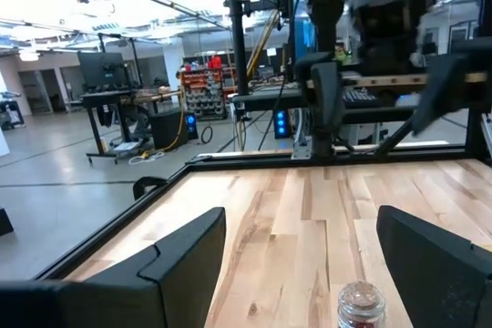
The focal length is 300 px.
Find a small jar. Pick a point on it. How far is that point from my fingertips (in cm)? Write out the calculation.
Where the fingertips would meet: pixel (302, 218), depth ≈ 11.0 cm
Small jar: pixel (362, 302), depth ≈ 25.1 cm
Forward = object depth − fingertip depth = 25.1 − 11.0 = 14.1 cm
Right of the fingertips ≈ 6.4 cm
Down from the fingertips ≈ 9.6 cm
Straight-line distance = √(forward² + right² + down²) = √(14.1² + 6.4² + 9.6²) = 18.2 cm
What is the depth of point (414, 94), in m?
0.297
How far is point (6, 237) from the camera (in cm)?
253.4
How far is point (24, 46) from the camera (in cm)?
515.4
